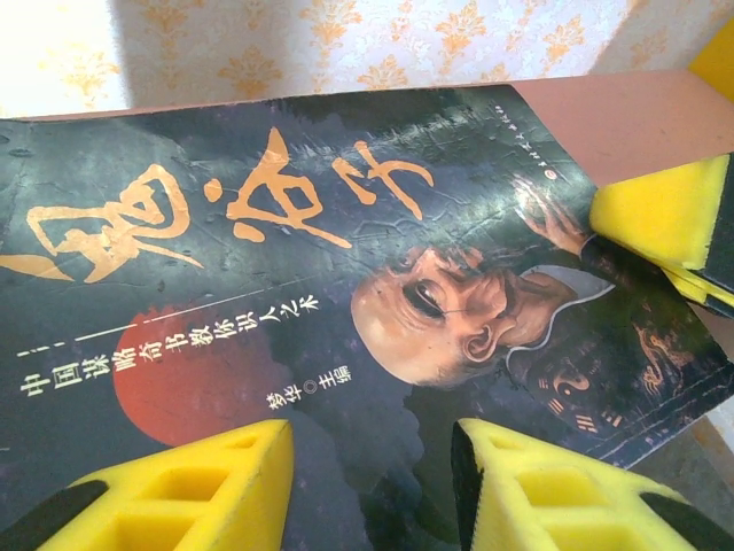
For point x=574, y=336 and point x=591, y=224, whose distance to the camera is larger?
Point x=591, y=224
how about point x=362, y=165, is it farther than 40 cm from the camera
No
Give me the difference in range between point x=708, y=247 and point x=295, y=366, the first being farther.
2.1 cm
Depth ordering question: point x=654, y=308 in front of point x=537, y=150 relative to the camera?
Yes
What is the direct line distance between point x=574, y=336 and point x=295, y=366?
8.6 cm
